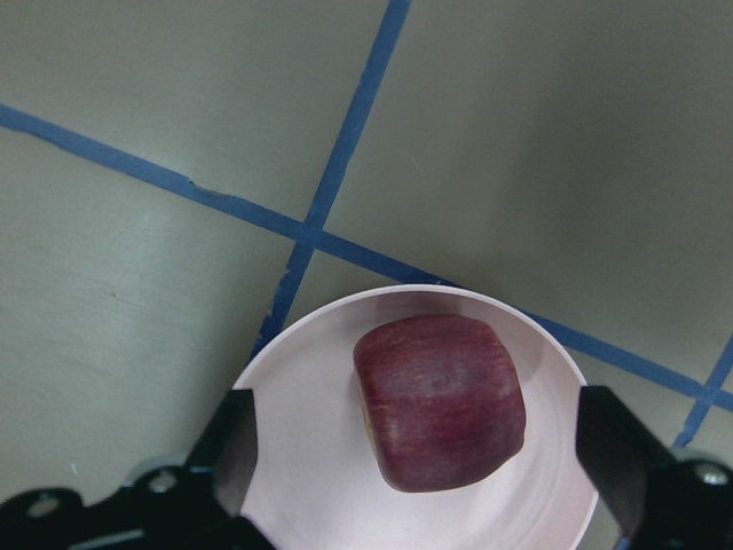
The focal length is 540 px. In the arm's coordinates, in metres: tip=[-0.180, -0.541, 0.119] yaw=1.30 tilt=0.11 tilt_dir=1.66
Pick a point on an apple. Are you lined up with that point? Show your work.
Apple: at (440, 400)
Where the gripper would land: (390, 341)
Gap right in the picture ≈ 0.017 m
Gap up in the picture ≈ -0.019 m
Picture right, in the arm's axes = (cos(yaw), sin(yaw)) = (cos(1.30), sin(1.30)) = (0.267, 0.964)
Picture up, in the arm's axes = (-sin(yaw), cos(yaw)) = (-0.964, 0.267)
Move = gap right · picture right + gap up · picture up = 0.017 · (0.267, 0.964) + (-0.019) · (-0.964, 0.267) = (0.023, 0.011) m
Goal = tip + move = (-0.180, -0.541) + (0.023, 0.011) = (-0.157, -0.530) m
Distance to move = √(0.023² + 0.011²) = 0.025 m
Lined up (within 0.02 m)? 0.025 ≥ 0.02, so no
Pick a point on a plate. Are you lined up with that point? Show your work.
Plate: at (297, 460)
Where the gripper would land: (390, 341)
Gap right in the picture ≈ -0.045 m
Gap up in the picture ≈ -0.077 m
Picture right, in the arm's axes = (cos(yaw), sin(yaw)) = (cos(1.30), sin(1.30)) = (0.267, 0.964)
Picture up, in the arm's axes = (-sin(yaw), cos(yaw)) = (-0.964, 0.267)
Move = gap right · picture right + gap up · picture up = -0.045 · (0.267, 0.964) + (-0.077) · (-0.964, 0.267) = (0.062, -0.064) m
Goal = tip + move = (-0.180, -0.541) + (0.062, -0.064) = (-0.118, -0.605) m
Distance to move = √(0.062² + (-0.064)²) = 0.089 m
Lined up (within 0.02 m)? 0.089 ≥ 0.02, so no
